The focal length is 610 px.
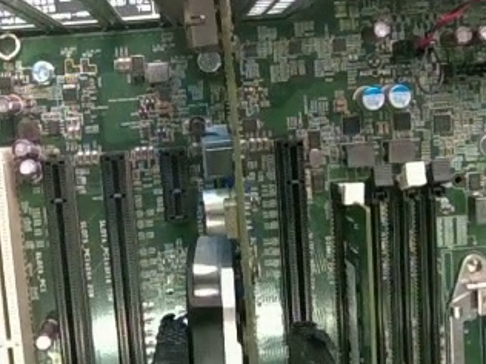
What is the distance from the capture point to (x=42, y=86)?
207mm

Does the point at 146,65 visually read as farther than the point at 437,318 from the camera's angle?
No

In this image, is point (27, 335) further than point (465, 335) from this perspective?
No

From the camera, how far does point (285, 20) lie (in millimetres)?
213

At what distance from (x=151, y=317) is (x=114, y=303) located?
14 millimetres

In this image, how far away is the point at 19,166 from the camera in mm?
207

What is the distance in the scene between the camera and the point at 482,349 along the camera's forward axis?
23.5cm

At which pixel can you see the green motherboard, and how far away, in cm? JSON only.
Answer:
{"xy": [445, 71], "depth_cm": 22.0}

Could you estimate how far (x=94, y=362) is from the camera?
22.1 cm

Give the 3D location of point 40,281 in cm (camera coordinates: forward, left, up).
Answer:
(21.5, 7.3, -3.6)

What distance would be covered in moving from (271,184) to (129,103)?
2.28 inches

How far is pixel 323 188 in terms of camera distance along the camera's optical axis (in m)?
0.22

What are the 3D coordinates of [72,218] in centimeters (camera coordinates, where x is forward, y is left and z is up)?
(21.4, 6.1, -1.3)

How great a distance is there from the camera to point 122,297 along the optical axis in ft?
0.72

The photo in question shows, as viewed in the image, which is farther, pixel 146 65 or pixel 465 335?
pixel 465 335

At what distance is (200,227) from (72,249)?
4.6cm

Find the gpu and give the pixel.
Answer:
(215, 348)

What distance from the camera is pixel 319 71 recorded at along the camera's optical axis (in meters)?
0.22

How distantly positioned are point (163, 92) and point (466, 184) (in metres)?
0.12
